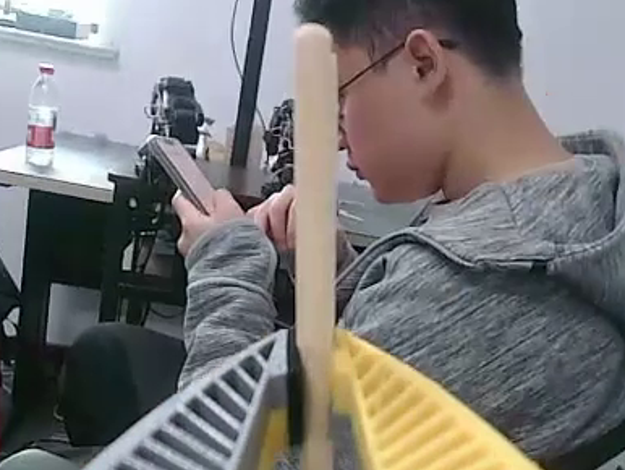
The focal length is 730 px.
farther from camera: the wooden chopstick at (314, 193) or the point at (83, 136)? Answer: the point at (83, 136)
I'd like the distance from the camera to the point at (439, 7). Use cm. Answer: 59.6cm
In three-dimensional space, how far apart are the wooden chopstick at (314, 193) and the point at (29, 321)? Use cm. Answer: 174.6cm
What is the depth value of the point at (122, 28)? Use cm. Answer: 187.7cm
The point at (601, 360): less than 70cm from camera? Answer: yes
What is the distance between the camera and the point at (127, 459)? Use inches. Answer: 3.8in
